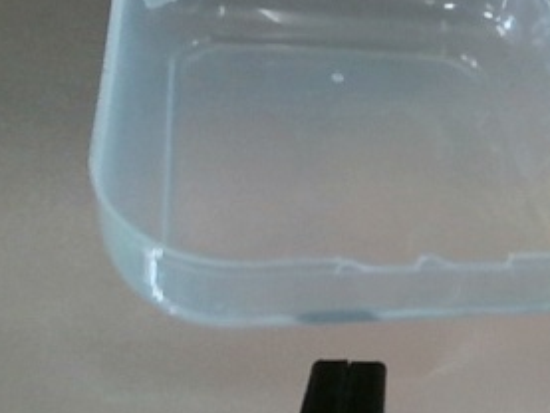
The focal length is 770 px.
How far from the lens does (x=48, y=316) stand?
0.362m

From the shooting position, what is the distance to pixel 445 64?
7.74 inches

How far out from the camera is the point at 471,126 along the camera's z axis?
19.5cm

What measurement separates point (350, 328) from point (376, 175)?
196 mm

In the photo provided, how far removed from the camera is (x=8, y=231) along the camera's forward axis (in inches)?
12.49

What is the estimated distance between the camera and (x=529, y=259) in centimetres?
13.3

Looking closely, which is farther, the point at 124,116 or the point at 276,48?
the point at 276,48

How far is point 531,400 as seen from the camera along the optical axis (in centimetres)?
48.2

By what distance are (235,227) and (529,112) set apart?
0.083 m

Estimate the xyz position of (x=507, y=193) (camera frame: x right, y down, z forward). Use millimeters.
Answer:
(58, -3, 187)

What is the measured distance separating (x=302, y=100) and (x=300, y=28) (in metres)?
0.019

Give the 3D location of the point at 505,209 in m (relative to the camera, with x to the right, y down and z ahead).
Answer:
(0.057, 0.001, 0.186)

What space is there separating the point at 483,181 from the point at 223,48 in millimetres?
74

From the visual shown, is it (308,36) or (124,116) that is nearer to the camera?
(124,116)

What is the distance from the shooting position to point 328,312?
0.135 meters

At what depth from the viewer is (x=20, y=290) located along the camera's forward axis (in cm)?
34.7

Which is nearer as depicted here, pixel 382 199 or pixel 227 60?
pixel 227 60
